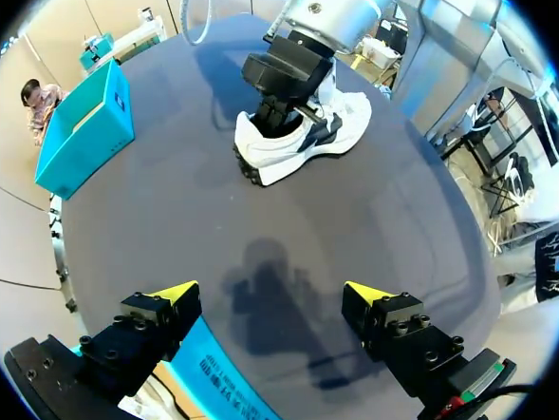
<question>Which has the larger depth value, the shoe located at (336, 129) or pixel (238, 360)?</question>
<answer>the shoe located at (336, 129)</answer>
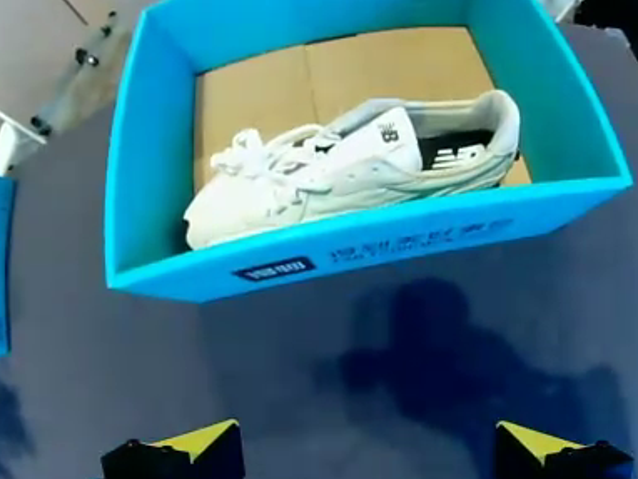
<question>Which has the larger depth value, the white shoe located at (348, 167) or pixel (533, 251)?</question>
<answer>pixel (533, 251)</answer>
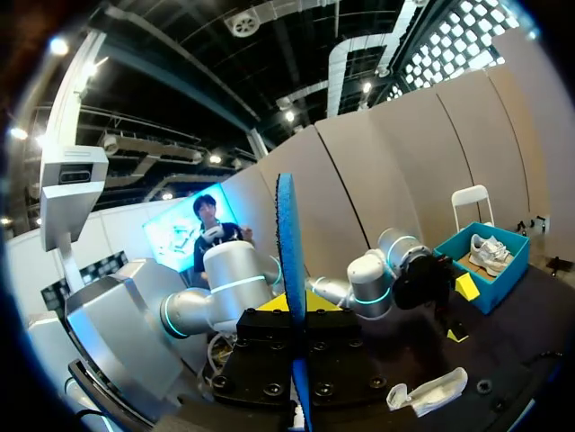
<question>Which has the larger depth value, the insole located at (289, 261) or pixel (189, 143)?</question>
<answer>pixel (189, 143)</answer>
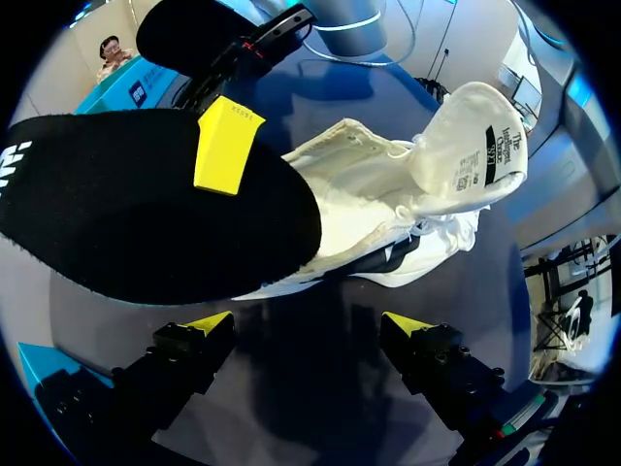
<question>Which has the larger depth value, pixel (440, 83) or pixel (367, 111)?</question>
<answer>pixel (440, 83)</answer>
